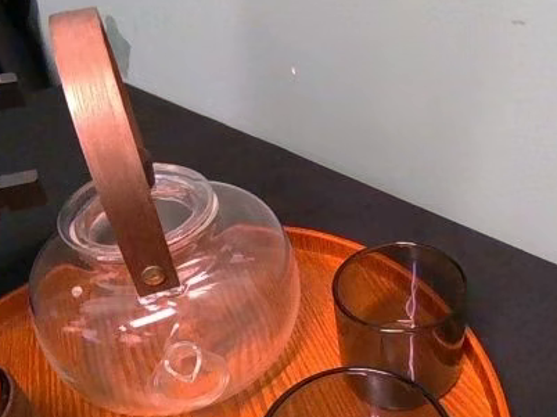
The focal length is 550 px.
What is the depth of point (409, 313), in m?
0.308
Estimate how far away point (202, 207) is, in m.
0.274
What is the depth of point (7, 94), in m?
0.310
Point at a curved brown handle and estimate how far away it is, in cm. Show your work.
Location: (107, 132)
Edges: (66, 13), (163, 289)
Span in the image = sqrt((163 - 66)^2 + (289 - 13)^2) = 293 px
Actual span ≈ 11.4 cm
Depth = focal length * actual span / span in the image = 550 * 11.4 / 293 = 21.4 cm
